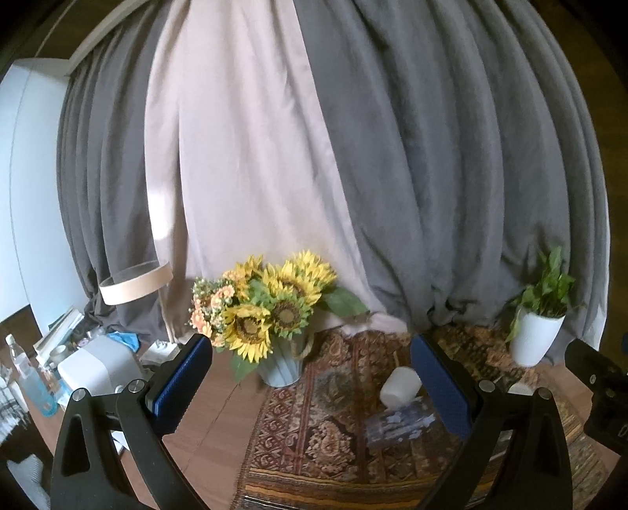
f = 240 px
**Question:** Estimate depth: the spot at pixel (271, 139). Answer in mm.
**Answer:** Around 433 millimetres.

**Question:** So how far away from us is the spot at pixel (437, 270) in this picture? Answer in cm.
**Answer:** Around 48.0 centimetres.

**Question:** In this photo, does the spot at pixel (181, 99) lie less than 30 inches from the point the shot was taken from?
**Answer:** Yes.

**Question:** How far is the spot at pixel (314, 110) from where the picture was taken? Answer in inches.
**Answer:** Around 18.1 inches.

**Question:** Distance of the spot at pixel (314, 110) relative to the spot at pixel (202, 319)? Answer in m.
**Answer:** Around 0.483 metres.

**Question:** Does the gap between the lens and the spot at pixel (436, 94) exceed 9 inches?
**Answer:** Yes.

